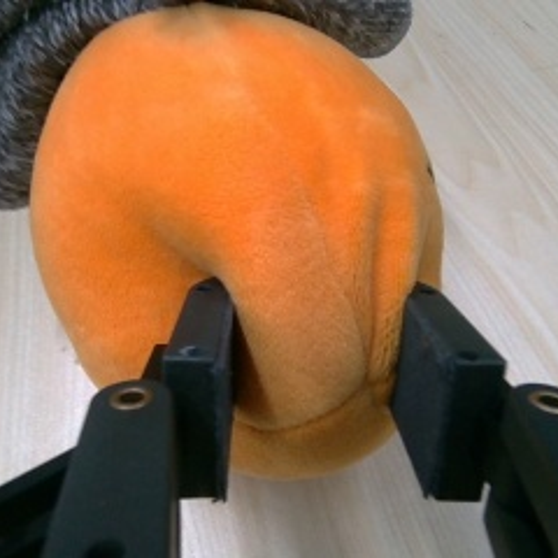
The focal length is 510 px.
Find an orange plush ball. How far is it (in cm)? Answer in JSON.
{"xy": [231, 163], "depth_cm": 8.6}
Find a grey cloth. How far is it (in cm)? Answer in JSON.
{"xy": [8, 40], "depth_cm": 13.3}
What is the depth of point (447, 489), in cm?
7.8
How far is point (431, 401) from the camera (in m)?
0.078
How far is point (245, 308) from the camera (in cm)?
8.7
